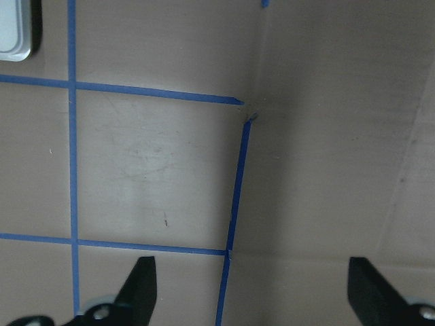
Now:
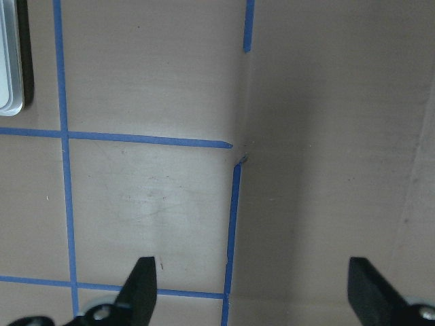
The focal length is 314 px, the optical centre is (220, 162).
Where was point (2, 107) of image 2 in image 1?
[8, 51]
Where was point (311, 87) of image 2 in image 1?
[322, 46]
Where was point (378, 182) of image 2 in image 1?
[379, 143]
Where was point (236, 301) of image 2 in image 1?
[238, 259]
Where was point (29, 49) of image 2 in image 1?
out of view
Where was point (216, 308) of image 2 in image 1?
[217, 265]
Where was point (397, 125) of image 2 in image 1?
[400, 88]
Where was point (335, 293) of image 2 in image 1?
[333, 251]
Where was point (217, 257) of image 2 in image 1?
[222, 215]
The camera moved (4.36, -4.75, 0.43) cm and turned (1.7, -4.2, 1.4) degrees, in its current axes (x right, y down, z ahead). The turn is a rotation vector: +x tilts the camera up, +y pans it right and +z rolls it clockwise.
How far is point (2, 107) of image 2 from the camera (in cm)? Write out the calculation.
Same point in image 1: (8, 51)
Lens distortion: small
Corrected for the turn = (8, 51) rotated by (-1.7, 4.2, -1.4) degrees = (39, 71)
Parallax in x = 39 - 2 = 37 px
Pixels from centre = 39 - 220 = -181 px
Depth = (focal length × move right - pixels from centre × move ahead) / parallax = (314 × 4.36 - (-181) × 0.43) / 37 = (1369.04 - (-77.83)) / 37 = 1446.87 / 37 = 39.1 cm
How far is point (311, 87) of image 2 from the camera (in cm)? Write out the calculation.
Same point in image 1: (322, 46)
Lens distortion: small
Corrected for the turn = (322, 46) rotated by (-1.7, 4.2, -1.4) degrees = (344, 51)
Parallax in y = 51 - 87 = -36 px
Pixels from centre = 51 - 162 = -111 px
Depth = (focal length × move down - pixels from centre × move ahead) / parallax = (314 × (-4.75) - (-111) × 0.43) / (-36) = (-1491.5 - (-47.73)) / (-36) = -1443.77 / (-36) = 40.1 cm
